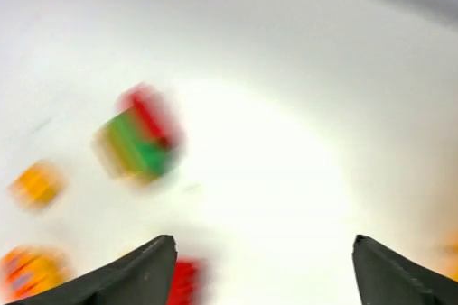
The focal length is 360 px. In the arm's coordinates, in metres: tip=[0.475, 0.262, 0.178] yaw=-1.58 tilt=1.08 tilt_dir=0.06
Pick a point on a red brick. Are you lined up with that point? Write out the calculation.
Red brick: at (182, 296)
Spot straight below the gripper: (291, 258)
Offset right in the picture: about -0.088 m
Offset up in the picture: about -0.032 m
Picture right, in the arm's axes = (cos(yaw), sin(yaw)) = (cos(-1.58), sin(-1.58)) = (-0.009, -1.000)
Picture up, in the arm's axes = (-sin(yaw), cos(yaw)) = (1.000, -0.009)
Move = offset right * picture right + offset up * picture up = -0.088 * (-0.009, -1.000) + (-0.032) * (1.000, -0.009) = (-0.031, 0.088) m
Target = tip + move = (0.475, 0.262) + (-0.031, 0.088) = (0.444, 0.350) m
Length of the move = sqrt((-0.031)^2 + 0.088^2) = 0.093 m
Lined up (within 0.02 m)? 0.093 >= 0.02, so no
